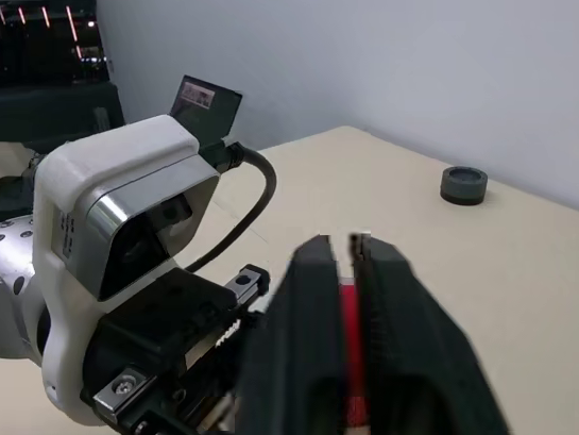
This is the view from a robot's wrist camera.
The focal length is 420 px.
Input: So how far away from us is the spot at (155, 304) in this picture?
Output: Approximately 15.1 centimetres.
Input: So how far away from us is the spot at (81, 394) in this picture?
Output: Approximately 14.9 centimetres.
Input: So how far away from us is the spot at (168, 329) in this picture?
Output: Approximately 14.1 centimetres.
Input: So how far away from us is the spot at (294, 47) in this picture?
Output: Approximately 87.6 centimetres.
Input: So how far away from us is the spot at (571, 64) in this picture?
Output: Approximately 51.4 centimetres.
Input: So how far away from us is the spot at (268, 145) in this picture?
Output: Approximately 107.0 centimetres.
